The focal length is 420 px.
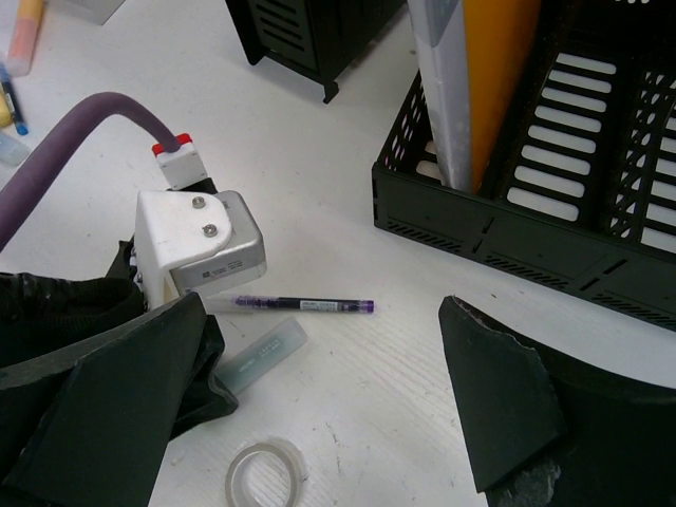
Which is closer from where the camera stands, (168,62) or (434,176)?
(434,176)

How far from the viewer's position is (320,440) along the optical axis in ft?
0.98

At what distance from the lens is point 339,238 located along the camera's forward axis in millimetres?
357

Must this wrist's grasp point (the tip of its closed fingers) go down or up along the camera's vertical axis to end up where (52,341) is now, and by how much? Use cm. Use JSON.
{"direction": "down", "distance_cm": 1.9}

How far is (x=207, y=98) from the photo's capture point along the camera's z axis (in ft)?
1.41

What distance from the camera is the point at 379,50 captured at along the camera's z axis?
43.1 centimetres

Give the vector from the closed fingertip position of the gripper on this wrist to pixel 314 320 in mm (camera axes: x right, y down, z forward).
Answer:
(-13, 32, 183)

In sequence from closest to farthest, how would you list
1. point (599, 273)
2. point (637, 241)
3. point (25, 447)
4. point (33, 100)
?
1. point (25, 447)
2. point (637, 241)
3. point (599, 273)
4. point (33, 100)

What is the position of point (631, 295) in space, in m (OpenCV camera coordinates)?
(0.202, 0.025, 0.283)

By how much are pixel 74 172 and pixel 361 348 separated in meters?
0.34

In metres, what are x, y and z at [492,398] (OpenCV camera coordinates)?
(0.039, 0.035, 0.103)

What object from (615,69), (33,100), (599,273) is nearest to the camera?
(599,273)

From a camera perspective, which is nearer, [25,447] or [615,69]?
[25,447]

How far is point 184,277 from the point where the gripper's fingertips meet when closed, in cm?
6.4

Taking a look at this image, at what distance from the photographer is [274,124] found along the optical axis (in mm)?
410

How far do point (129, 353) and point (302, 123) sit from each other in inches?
13.63

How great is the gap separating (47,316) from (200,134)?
27.7 cm

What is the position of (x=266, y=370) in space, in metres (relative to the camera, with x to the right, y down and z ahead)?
(-0.055, 0.085, 0.318)

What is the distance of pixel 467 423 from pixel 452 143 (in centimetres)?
16.4

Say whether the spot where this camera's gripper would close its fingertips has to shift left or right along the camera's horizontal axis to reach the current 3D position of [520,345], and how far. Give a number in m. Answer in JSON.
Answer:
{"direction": "right", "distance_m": 0.049}

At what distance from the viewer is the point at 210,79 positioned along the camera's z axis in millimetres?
441

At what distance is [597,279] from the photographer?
0.928ft

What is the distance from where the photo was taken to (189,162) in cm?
18.7

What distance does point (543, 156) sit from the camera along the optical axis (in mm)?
362

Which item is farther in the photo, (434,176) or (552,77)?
(552,77)

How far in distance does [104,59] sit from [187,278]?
42.9 centimetres

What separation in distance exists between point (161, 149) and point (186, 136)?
0.51 inches
